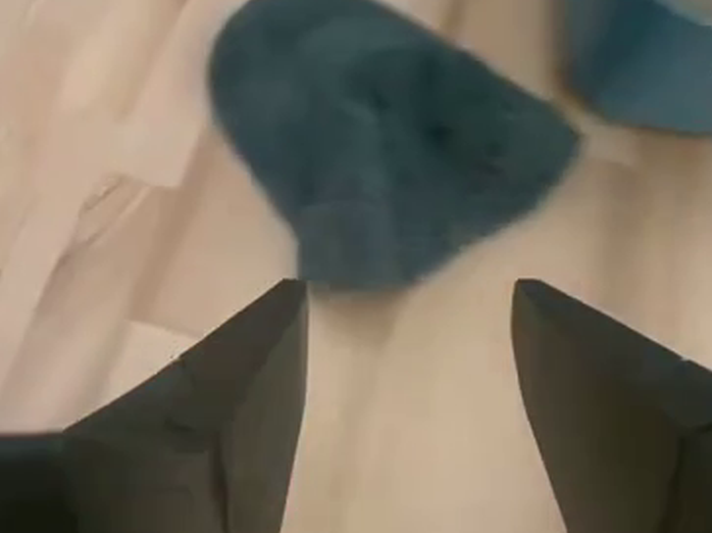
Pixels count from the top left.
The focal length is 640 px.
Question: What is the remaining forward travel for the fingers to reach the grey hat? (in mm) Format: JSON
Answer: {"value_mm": 237}

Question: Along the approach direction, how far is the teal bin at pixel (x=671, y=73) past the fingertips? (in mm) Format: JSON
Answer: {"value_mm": 272}

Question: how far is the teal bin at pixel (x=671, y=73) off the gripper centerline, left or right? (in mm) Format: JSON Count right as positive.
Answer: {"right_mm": 170}

